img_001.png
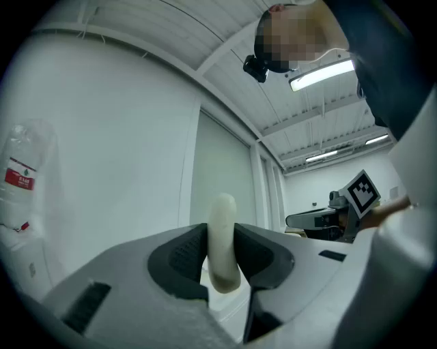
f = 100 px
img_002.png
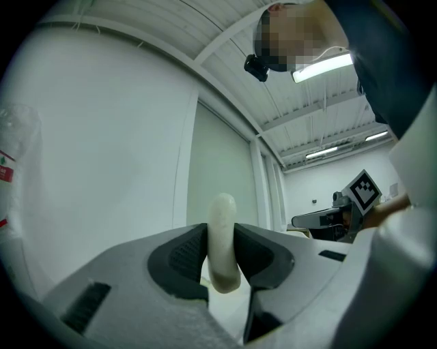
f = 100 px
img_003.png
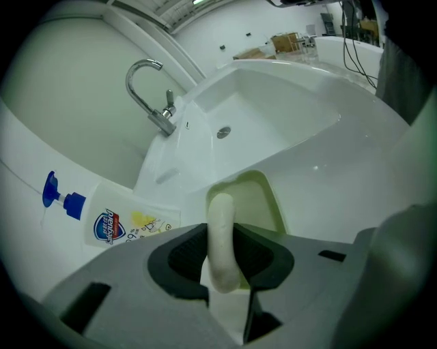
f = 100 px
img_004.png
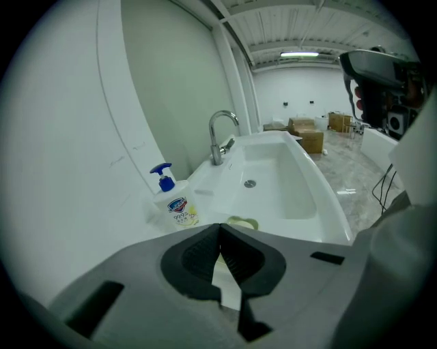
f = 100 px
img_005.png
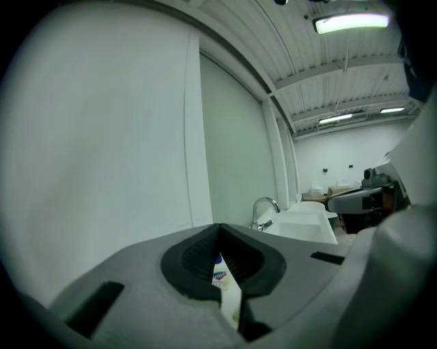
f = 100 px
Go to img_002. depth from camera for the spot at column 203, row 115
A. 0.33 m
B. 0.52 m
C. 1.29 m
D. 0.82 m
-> C
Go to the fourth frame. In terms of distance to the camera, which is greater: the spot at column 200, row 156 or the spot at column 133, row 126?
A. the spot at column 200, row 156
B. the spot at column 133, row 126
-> A
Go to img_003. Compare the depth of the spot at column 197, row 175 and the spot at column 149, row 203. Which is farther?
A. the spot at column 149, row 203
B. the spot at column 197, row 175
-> B
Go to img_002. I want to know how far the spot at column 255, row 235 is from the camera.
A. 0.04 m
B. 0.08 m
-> B
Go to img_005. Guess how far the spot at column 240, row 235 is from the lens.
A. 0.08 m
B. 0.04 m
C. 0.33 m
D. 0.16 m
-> A
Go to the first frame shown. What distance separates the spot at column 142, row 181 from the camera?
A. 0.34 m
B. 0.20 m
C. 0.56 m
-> C
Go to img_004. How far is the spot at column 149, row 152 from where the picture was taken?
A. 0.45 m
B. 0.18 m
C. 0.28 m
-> C
